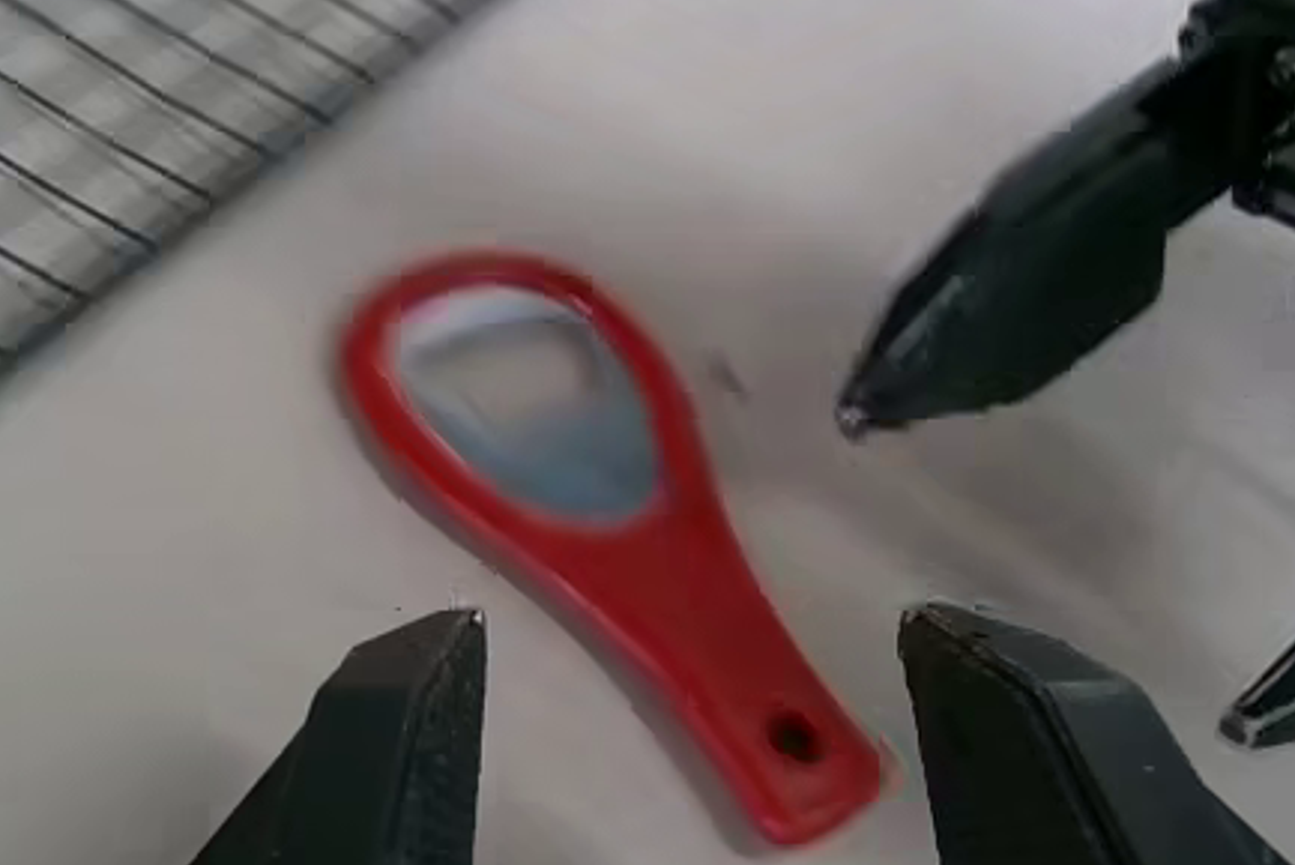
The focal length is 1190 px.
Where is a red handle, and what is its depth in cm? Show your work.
Location: (662, 579)
Endpoints: (404, 278), (881, 766)
Apparent size = √((881 - 404)² + (766 - 278)²) = 682 px
True size ≈ 8.6 cm
Distance from the camera = focal length × true size / apparent size = 1190 × 8.6 / 682 = 15.0 cm
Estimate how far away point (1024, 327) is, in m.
0.15
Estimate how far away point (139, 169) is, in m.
0.15
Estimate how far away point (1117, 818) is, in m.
0.07
